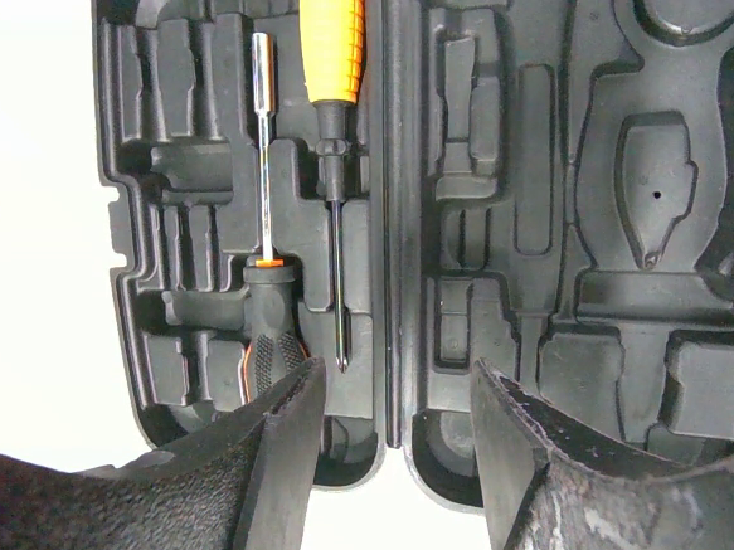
[request] Give the lateral move that would center the gripper on the tool case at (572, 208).
[reply] Right by 73 millimetres.
[request] How far forward, along the gripper's axis, is the tool case from the tips of the jaws?
[reply] About 82 millimetres.
